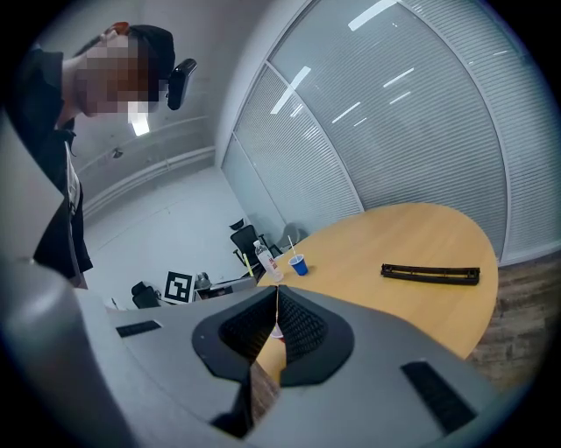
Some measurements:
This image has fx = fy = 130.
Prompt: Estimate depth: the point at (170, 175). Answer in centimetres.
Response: About 224.6cm from the camera.

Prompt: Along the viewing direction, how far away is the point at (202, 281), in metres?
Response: Depth: 0.260m.

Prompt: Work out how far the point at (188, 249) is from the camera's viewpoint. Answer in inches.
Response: Roughly 89.3in.

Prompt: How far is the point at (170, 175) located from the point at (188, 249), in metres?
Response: About 1.621m apart.

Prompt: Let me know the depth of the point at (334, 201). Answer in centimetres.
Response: I'd estimate 115.3cm.

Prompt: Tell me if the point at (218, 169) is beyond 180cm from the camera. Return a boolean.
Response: true

